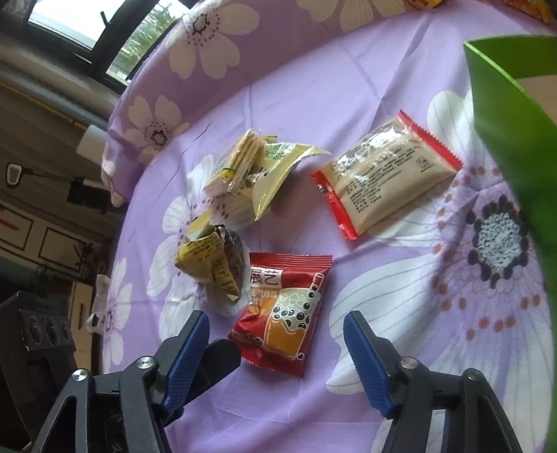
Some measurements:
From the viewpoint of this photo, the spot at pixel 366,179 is 0.156 m away.
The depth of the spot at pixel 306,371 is 0.136 m.
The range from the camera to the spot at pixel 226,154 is 0.242 m.
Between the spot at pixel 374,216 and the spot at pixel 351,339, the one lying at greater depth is the spot at pixel 374,216.
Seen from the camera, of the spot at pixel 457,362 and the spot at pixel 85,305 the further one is the spot at pixel 85,305.
